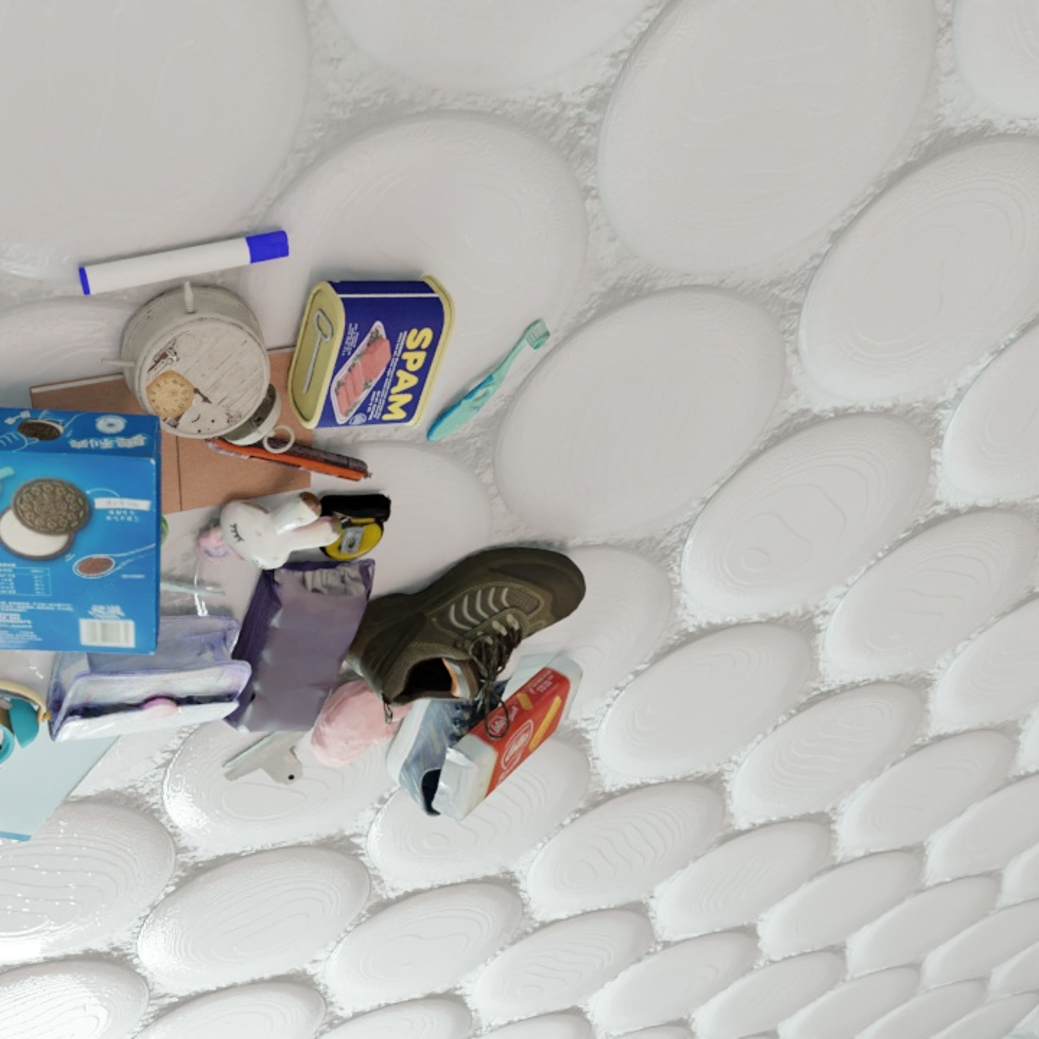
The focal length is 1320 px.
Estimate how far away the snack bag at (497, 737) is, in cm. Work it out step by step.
Opposite edges: (572, 660), (439, 812)
True size parallel to the image plane ≈ 19.7 cm
Size in pixels = sqrt((572 - 439)^2 + (812 - 660)^2) = 202 px
Distance = focal length * true size / size in pixels = 1320 * 19.7 / 202 = 128.7 cm
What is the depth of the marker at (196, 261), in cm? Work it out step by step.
Opposite edges: (80, 282), (289, 244)
True size parallel to the image plane ≈ 14.4 cm
Size in pixels = sqrt((289 - 80)^2 + (282 - 244)^2) = 212 px
Distance = focal length * true size / size in pixels = 1320 * 14.4 / 212 = 89.7 cm
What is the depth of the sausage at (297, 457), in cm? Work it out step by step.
Opposite edges: (208, 439), (369, 473)
True size parallel to the image plane ≈ 12.9 cm
Size in pixels = sqrt((369 - 208)^2 + (473 - 439)^2) = 165 px
Distance = focal length * true size / size in pixels = 1320 * 12.9 / 165 = 103.2 cm
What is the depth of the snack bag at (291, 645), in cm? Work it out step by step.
Opposite edges: (322, 562), (263, 732)
True size parallel to the image plane ≈ 16.1 cm
Size in pixels = sqrt((322 - 263)^2 + (732 - 562)^2) = 180 px
Distance = focal length * true size / size in pixels = 1320 * 16.1 / 180 = 118.1 cm
